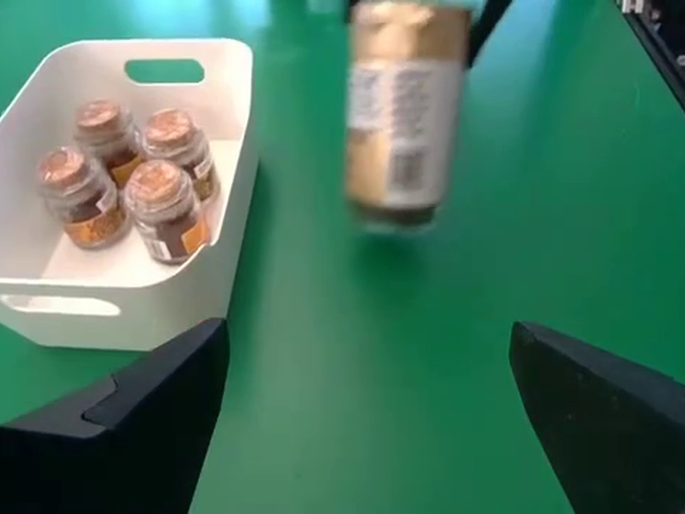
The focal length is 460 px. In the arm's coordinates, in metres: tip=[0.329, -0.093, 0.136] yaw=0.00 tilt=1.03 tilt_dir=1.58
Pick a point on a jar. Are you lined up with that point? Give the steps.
Jar: at (406, 116)
Where the gripper would land if it went straight down: (347, 488)
Offset right in the image ~ 0.032 m
Offset up in the image ~ 0.138 m
Image right, in the arm's axes = (cos(yaw), sin(yaw)) = (cos(0.00), sin(0.00)) = (1.000, 0.000)
Image up, in the arm's axes = (-sin(yaw), cos(yaw)) = (0.000, 1.000)
Move = offset right * image right + offset up * image up = 0.032 * (1.000, 0.000) + 0.138 * (0.000, 1.000) = (0.032, 0.138) m
New position = tip + move = (0.329, -0.093) + (0.032, 0.138) = (0.361, 0.045) m
Length of the move = sqrt(0.032**2 + 0.138**2) = 0.142 m
Lined up (within 0.02 m)? 0.142 >= 0.02, so no
